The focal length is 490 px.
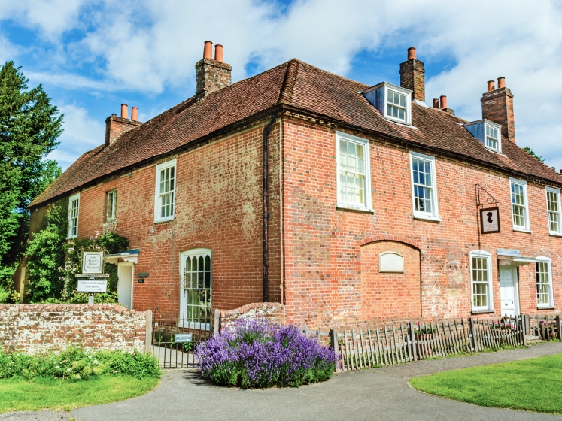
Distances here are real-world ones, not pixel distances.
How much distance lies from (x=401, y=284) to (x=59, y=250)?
13668mm

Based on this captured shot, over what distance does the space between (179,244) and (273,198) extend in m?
4.56

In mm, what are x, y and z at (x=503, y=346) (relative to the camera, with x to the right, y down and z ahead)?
(6864, 4208, 15030)

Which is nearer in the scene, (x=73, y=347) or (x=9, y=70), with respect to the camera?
(x=73, y=347)

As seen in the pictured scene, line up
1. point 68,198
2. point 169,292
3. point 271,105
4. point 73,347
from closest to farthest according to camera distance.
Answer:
1. point 73,347
2. point 271,105
3. point 169,292
4. point 68,198

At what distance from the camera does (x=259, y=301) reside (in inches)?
488

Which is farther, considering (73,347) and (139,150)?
(139,150)

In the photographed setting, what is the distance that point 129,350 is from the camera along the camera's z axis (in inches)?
417

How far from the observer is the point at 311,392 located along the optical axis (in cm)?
887

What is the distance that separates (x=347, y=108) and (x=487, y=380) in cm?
856

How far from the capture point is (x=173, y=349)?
1463 cm

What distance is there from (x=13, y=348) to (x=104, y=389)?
2625 mm

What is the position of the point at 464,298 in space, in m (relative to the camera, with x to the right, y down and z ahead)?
(6.31, 3.01, 16.75)

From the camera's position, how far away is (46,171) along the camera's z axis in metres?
31.6

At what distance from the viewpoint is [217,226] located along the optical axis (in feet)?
46.8

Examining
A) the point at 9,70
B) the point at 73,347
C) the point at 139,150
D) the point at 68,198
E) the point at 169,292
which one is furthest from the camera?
the point at 9,70

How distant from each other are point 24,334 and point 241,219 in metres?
5.89

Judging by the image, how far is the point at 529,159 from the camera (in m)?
23.0

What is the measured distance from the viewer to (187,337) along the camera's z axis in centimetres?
1114

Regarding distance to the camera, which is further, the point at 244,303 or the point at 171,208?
the point at 171,208

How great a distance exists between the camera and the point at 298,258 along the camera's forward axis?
40.2 feet

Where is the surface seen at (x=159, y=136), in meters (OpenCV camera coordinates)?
(-4.76, -2.91, 19.10)

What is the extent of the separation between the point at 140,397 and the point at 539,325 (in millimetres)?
14462
